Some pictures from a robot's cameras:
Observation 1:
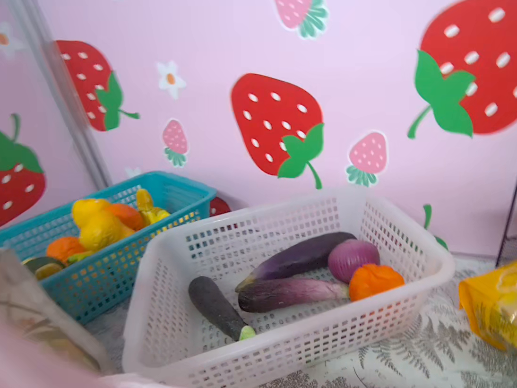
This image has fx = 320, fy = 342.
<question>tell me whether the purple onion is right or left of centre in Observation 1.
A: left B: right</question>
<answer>B</answer>
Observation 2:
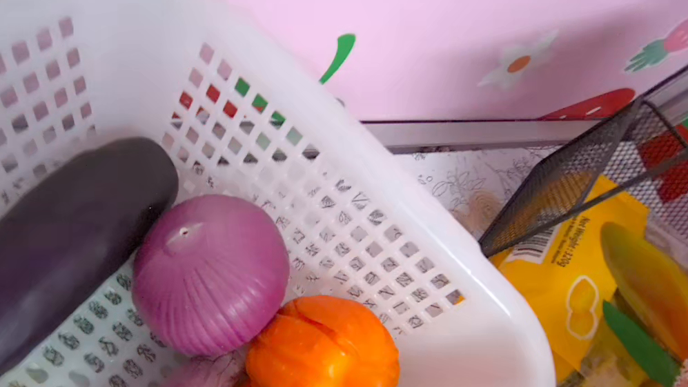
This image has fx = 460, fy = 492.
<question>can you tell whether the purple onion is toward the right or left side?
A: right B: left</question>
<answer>B</answer>
